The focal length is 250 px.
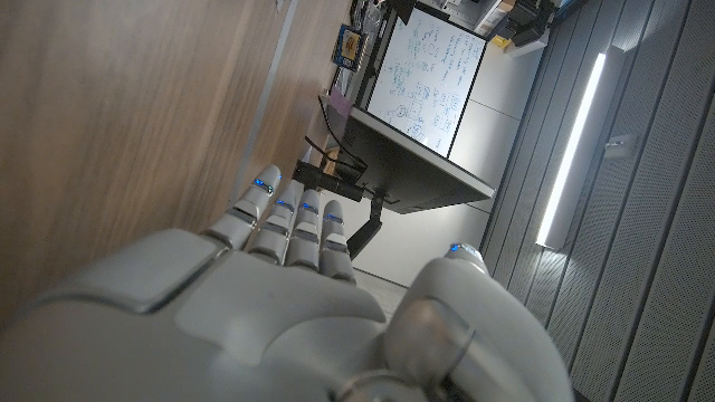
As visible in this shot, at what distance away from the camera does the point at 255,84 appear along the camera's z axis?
0.771 feet

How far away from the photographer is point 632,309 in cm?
116.7

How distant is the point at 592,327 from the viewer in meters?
1.296

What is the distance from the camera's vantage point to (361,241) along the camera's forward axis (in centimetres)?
73.7

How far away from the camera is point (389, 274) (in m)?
2.368

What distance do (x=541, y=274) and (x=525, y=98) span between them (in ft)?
5.265

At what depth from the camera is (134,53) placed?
0.371 ft

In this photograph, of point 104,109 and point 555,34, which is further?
point 555,34

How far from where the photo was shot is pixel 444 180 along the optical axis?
586 millimetres

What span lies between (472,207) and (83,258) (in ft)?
8.457

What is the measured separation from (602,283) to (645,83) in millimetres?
1114

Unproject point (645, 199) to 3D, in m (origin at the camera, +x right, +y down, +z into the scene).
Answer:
(1.493, -0.036, 1.265)

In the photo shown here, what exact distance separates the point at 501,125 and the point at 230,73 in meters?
2.743

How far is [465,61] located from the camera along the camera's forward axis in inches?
81.04

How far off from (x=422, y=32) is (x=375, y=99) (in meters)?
0.635

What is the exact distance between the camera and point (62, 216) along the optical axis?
10.5 centimetres

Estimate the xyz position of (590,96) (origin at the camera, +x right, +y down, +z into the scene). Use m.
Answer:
(1.527, -0.656, 1.590)

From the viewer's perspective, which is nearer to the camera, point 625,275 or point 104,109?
point 104,109

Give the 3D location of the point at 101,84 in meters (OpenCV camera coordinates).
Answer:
(-0.105, -0.047, 0.103)

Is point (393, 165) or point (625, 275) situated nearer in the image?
point (393, 165)

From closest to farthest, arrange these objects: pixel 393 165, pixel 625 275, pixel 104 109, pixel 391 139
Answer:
pixel 104 109, pixel 391 139, pixel 393 165, pixel 625 275

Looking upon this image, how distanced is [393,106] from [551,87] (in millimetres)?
1414

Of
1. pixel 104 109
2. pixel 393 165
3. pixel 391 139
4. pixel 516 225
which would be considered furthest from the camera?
pixel 516 225
